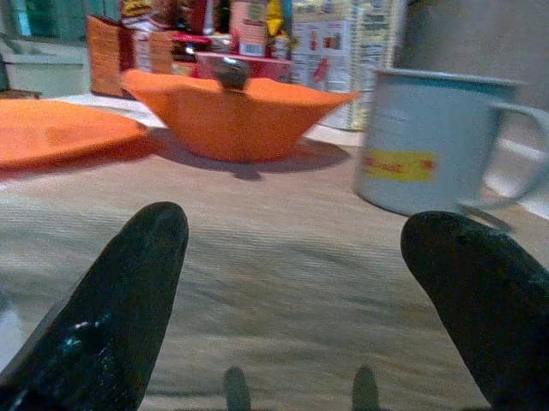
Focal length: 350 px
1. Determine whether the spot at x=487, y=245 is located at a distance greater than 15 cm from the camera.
Nope.
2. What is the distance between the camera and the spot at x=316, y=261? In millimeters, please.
174 mm.
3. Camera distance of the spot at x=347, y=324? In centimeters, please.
18.5 cm.
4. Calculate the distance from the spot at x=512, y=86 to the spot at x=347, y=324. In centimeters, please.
14.8 cm.
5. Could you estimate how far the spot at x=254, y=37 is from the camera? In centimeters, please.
45.9 cm.
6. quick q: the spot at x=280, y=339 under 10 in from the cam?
Yep.
